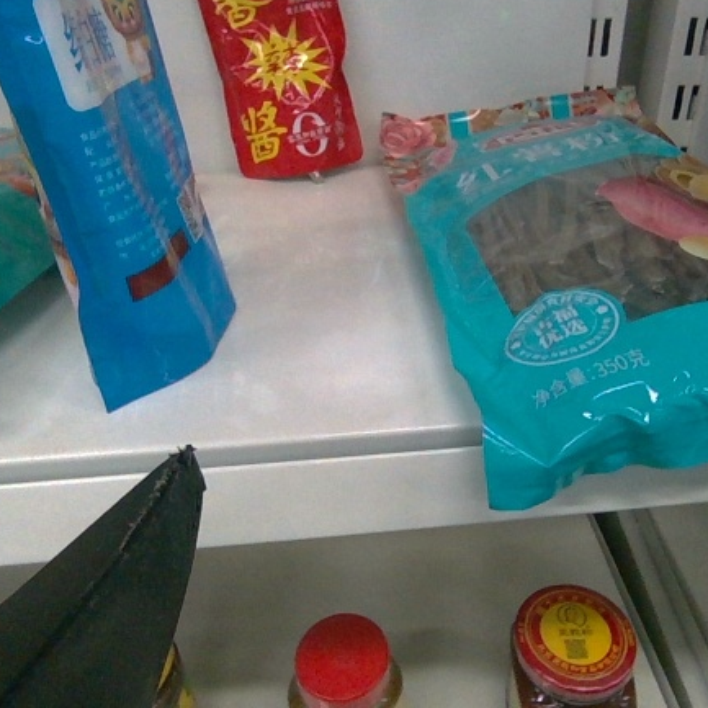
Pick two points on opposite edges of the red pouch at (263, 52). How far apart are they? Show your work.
Physical size: about 9.3 cm
Edge pixels: (218, 64), (344, 32)
Apparent size = sqrt((344 - 218)^2 + (64 - 32)^2) = 130 px
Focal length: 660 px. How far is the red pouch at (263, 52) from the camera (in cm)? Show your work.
Distance = focal length * physical size / apparent size = 660 * 9.3 / 130 = 47.2 cm
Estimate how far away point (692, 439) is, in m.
0.211
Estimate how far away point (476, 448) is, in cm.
23.4
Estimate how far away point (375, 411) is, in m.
0.249
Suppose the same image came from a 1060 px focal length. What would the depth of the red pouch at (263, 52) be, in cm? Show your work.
Distance = focal length * physical size / apparent size = 1060 * 9.3 / 130 = 75.8 cm
